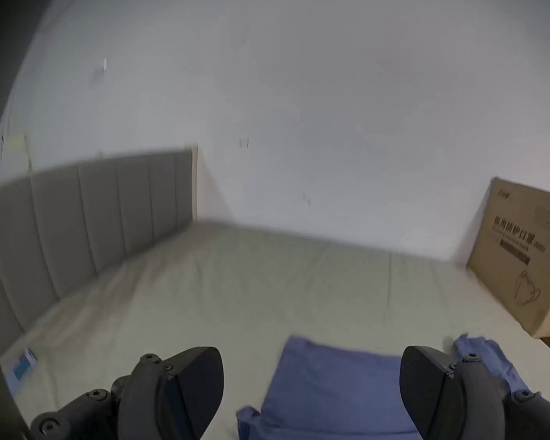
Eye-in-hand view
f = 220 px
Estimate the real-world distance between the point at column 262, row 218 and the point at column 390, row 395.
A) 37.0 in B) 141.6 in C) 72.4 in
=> A
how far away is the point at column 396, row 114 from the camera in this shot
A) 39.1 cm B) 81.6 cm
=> B
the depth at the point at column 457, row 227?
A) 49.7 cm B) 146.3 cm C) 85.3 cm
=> C
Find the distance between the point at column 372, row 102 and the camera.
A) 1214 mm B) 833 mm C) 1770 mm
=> B
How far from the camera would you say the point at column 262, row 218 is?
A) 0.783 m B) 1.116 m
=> B
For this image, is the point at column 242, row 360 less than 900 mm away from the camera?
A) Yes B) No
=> A
